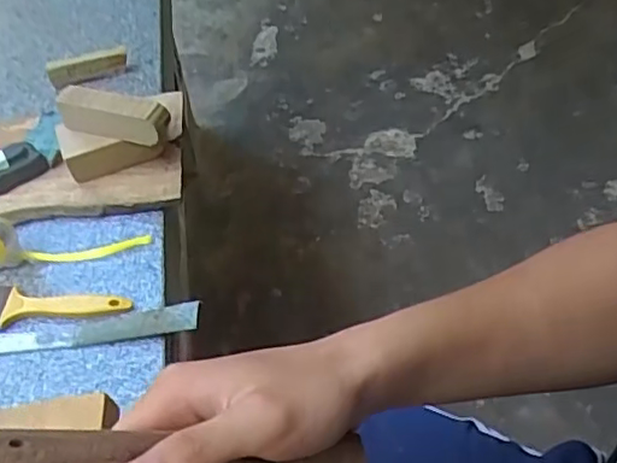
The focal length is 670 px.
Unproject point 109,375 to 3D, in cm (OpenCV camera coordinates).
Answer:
(-16.5, 11.9, 55.2)

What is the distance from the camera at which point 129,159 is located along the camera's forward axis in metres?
0.695

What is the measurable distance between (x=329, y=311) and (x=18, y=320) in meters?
0.774

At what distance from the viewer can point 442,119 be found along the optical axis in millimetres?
1668

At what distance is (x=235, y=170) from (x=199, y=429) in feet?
4.500

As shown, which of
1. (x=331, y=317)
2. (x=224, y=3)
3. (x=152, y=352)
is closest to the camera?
(x=152, y=352)

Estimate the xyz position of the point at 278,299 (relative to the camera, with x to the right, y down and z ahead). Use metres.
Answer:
(-0.058, 0.135, 1.327)

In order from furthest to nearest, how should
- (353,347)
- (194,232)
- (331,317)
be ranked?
(194,232) → (331,317) → (353,347)

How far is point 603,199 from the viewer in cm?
143.2

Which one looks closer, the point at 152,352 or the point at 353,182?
the point at 152,352

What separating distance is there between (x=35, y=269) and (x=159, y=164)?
16.4cm

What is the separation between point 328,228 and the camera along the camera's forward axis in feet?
4.906

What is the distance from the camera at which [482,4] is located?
1.840 metres

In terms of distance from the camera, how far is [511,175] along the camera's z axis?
1.508 metres

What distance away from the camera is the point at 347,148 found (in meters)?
1.637

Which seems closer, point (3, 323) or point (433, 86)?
point (3, 323)

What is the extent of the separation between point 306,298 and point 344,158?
441 mm

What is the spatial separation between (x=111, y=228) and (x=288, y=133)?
108.3 centimetres

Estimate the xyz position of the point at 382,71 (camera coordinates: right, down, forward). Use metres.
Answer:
(0.200, -0.432, 1.819)

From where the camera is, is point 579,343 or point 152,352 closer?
point 579,343

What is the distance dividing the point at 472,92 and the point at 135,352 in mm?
1349

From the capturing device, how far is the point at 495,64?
1.727 meters

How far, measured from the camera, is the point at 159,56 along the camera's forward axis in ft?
2.825
